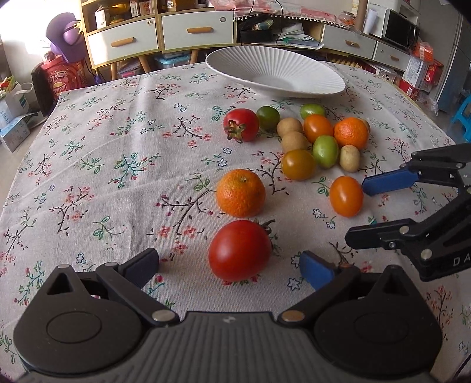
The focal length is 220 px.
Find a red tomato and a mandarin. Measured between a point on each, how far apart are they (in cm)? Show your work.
Red tomato: at (239, 249), depth ~ 11.8 cm
Mandarin: at (240, 192), depth ~ 15.1 cm
Gap in the image plane ~ 3.3 cm
Depth gap = 15.1 - 11.8 = 3.3 cm
Total distance = sqrt(gap in the image plane**2 + depth gap**2) = sqrt(3.3**2 + 3.3**2) = 4.7 cm
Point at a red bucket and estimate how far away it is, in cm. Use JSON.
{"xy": [63, 78], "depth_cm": 81.8}
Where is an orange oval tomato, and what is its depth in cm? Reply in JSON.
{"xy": [346, 196], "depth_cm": 15.6}
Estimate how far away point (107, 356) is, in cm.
3.8
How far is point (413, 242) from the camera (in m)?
0.089
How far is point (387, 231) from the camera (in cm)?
11.0
